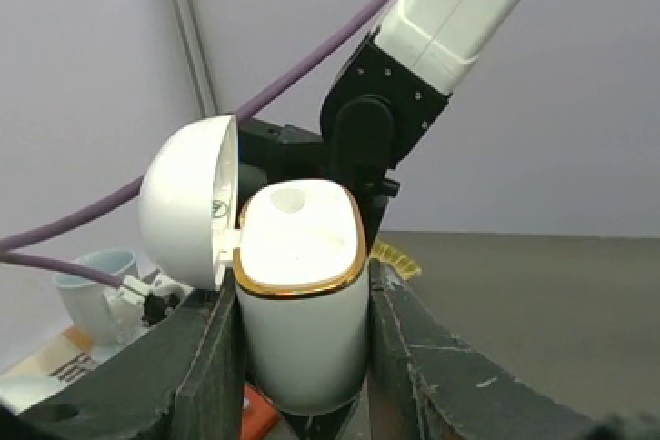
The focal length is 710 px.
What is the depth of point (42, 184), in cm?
83.2
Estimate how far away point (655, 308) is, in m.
0.61
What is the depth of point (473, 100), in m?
0.84
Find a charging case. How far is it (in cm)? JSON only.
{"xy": [295, 255], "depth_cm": 11.8}
